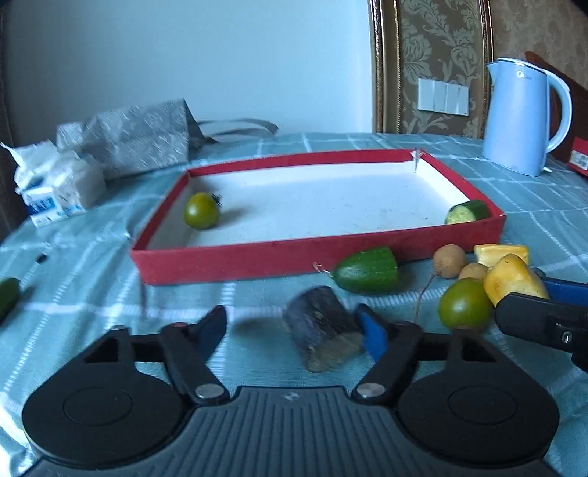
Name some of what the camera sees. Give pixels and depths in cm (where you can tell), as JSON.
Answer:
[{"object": "tissue pack", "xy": [55, 190]}, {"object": "green tomato", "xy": [201, 210], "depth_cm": 24.7}, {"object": "grey gift bag", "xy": [136, 139], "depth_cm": 41.7}, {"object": "blue kettle", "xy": [522, 117]}]

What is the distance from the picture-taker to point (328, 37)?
22.09 inches

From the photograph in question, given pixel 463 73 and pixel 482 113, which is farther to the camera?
pixel 482 113

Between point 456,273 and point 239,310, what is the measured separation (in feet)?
0.519

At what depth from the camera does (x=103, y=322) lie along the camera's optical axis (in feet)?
0.548

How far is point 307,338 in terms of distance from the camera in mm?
127

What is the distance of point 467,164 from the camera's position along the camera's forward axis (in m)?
0.406

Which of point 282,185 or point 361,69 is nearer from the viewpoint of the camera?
point 282,185

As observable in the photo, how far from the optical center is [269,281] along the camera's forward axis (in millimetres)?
201

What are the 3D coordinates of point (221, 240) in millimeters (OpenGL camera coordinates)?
(-64, 4, -245)

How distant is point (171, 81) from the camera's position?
0.603m

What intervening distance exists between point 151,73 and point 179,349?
0.795m

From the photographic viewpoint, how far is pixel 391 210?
10.74 inches

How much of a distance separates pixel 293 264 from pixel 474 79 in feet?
2.668

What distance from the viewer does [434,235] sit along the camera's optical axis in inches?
7.43

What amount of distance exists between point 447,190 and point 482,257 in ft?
0.432

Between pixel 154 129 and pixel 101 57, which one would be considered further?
pixel 101 57

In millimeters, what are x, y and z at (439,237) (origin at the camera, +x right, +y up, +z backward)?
(115, 5, -191)
